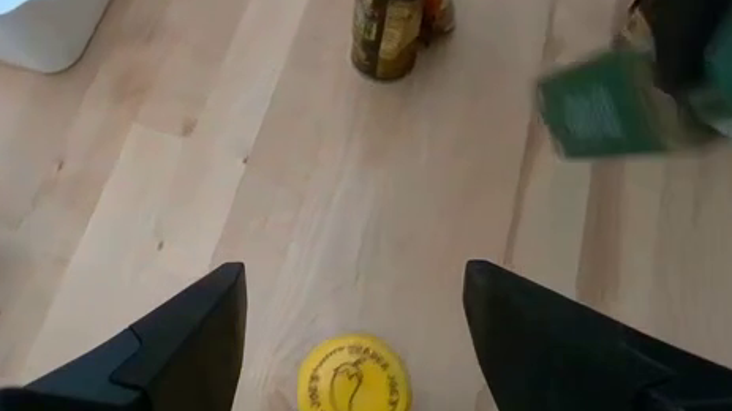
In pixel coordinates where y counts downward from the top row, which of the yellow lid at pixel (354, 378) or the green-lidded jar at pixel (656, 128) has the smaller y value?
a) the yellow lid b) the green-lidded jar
b) the green-lidded jar
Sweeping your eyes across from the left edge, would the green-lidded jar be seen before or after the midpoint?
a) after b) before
a) after
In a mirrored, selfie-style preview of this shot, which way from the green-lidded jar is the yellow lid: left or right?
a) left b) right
b) right
